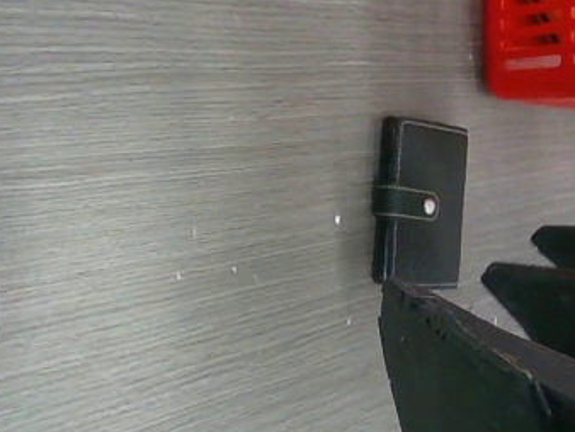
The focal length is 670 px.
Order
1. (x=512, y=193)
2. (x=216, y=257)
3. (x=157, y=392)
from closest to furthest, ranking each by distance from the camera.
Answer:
(x=157, y=392) < (x=216, y=257) < (x=512, y=193)

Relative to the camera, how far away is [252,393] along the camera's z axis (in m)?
0.359

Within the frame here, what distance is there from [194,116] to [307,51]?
87mm

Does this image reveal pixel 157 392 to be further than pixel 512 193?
No

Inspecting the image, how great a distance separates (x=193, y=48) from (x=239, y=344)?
0.154m

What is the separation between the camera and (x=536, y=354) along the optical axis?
0.335ft

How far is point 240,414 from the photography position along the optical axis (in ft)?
1.160

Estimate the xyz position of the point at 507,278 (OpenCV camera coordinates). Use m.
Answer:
(0.102, 0.029, 0.328)

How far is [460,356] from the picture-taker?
0.358ft

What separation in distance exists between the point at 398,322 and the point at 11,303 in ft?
0.616

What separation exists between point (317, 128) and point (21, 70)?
0.174m

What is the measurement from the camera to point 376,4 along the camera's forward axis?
0.418m

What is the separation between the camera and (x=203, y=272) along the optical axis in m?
0.334

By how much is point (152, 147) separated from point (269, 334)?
12.3cm

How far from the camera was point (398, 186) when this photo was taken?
1.341 feet

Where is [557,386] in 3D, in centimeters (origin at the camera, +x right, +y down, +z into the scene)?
(3.3, 2.1, 8.8)

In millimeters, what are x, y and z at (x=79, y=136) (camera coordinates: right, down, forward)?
(-92, -35, 286)

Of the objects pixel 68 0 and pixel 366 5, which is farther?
pixel 366 5

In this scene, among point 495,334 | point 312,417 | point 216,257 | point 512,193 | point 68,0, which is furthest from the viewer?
point 512,193

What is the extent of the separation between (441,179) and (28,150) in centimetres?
26.3

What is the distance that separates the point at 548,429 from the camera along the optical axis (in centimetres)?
8.4

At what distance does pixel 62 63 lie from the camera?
0.917 feet

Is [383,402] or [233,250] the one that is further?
[383,402]
